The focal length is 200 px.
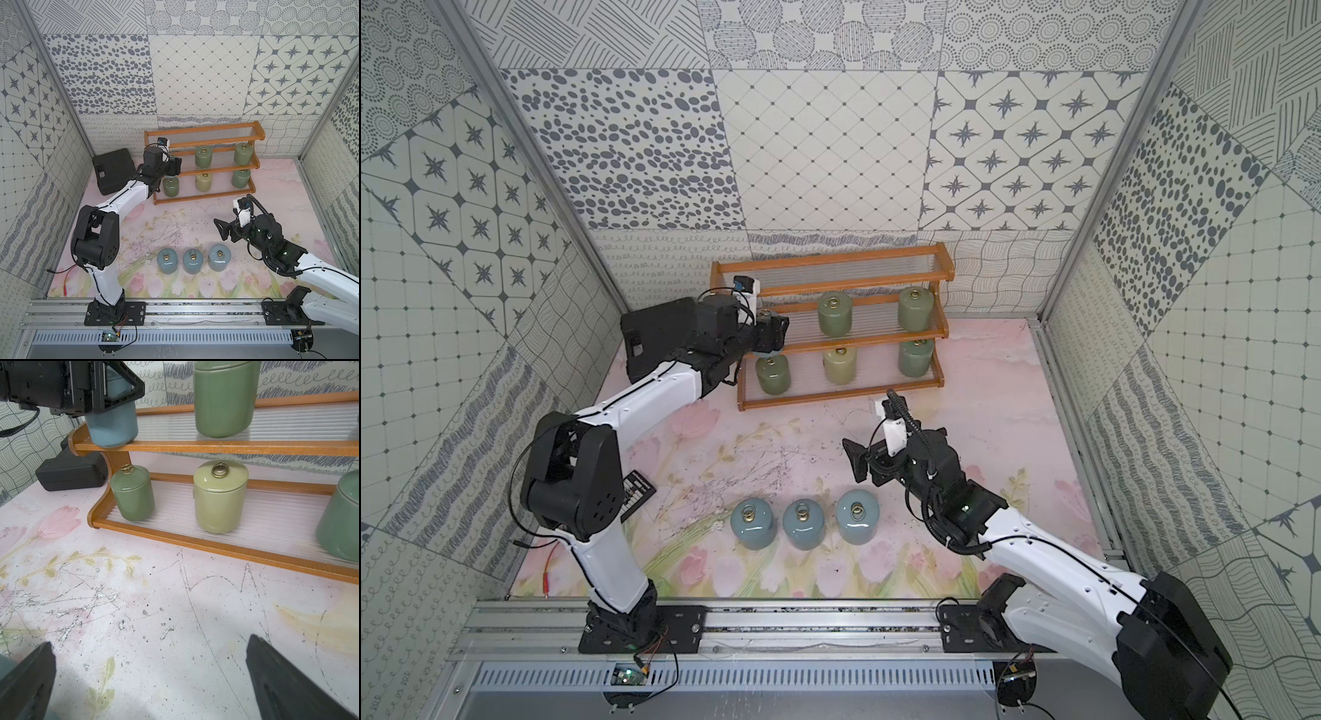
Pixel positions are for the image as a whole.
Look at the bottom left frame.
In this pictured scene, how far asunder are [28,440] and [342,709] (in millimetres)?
809

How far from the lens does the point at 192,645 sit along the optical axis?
0.26 m

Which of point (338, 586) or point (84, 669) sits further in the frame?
point (338, 586)

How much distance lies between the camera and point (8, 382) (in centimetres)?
17.4

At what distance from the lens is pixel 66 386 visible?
0.688ft

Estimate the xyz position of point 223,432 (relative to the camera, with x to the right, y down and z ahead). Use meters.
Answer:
(0.053, -0.129, 0.266)

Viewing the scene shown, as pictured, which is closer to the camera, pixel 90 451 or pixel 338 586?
pixel 338 586

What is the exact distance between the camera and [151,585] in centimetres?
32.2

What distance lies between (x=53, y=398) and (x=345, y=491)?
356 mm

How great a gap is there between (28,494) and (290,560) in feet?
2.17

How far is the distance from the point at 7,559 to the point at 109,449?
0.32 metres

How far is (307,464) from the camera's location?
19.37 inches

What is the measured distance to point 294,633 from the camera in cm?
26.9

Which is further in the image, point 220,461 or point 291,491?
point 291,491

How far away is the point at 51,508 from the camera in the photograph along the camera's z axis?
481mm

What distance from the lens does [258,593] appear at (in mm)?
304

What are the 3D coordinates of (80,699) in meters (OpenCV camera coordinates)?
(-0.121, 0.179, 0.231)
